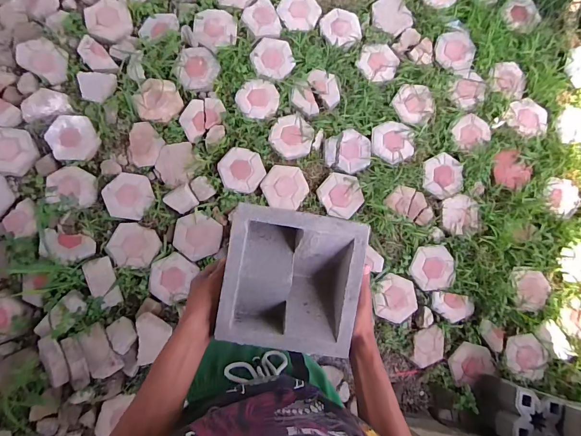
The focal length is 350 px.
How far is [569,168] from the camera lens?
1.64 meters

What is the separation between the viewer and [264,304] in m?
0.56

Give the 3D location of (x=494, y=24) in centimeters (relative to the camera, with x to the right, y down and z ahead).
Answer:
(100.3, -94.9, 170.5)

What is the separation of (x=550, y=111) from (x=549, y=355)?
3.783 feet

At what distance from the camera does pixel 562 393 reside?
150.8 centimetres

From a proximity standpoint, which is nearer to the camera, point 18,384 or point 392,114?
point 18,384

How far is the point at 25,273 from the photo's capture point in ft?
4.51

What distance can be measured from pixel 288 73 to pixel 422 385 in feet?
5.01

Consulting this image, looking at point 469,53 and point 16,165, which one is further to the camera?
point 469,53

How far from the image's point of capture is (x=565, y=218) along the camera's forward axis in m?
1.61

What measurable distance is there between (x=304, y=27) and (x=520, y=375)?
6.091 feet

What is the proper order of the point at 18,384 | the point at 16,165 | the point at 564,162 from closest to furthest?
1. the point at 18,384
2. the point at 16,165
3. the point at 564,162

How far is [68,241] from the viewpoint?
1.39 m

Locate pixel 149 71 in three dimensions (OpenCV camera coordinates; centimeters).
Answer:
(-63.7, -65.9, 156.6)

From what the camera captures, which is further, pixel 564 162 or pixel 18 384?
pixel 564 162

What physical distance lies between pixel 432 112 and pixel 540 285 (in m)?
0.93

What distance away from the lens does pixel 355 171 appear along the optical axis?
159.3cm

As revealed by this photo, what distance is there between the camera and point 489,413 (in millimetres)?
1455

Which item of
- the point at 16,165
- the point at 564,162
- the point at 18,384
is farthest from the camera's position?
the point at 564,162

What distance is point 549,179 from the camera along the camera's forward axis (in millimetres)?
1638

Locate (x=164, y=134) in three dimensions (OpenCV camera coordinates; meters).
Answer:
(-0.561, -0.374, 1.552)

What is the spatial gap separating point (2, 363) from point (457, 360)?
5.988 ft

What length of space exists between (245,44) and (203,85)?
0.28 metres
